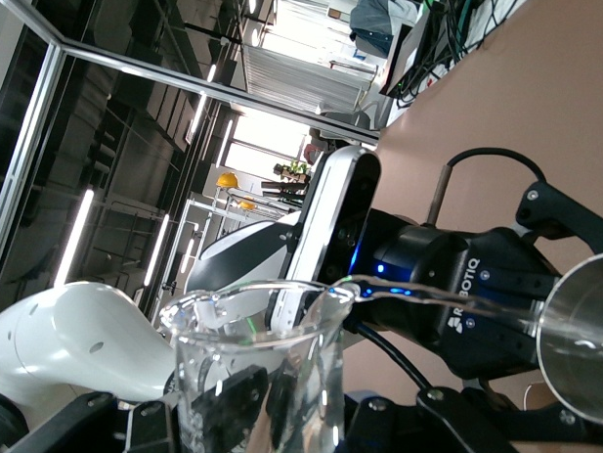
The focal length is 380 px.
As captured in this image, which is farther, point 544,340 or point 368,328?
point 368,328

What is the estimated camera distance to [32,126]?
1260mm

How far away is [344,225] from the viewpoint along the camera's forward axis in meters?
0.226

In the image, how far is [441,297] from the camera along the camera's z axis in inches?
8.58

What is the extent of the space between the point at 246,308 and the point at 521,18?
0.693 metres

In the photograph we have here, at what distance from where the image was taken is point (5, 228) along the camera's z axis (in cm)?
123.9

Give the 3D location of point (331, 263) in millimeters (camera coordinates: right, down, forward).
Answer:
(18, 22, 227)

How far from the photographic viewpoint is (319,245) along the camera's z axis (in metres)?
0.224

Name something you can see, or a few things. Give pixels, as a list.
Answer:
- clear cup (262, 366)

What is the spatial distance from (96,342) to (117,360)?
30 mm

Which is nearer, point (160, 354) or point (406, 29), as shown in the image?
point (160, 354)

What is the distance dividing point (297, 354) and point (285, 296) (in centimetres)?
4.5

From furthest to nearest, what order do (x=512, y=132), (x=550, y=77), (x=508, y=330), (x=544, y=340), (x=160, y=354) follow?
1. (x=512, y=132)
2. (x=550, y=77)
3. (x=160, y=354)
4. (x=508, y=330)
5. (x=544, y=340)

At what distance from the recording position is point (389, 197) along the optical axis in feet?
3.379

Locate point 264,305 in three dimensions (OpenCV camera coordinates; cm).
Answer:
(-1.4, 2.9, 14.1)

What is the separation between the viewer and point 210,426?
9.0 centimetres

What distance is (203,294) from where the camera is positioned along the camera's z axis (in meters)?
0.134
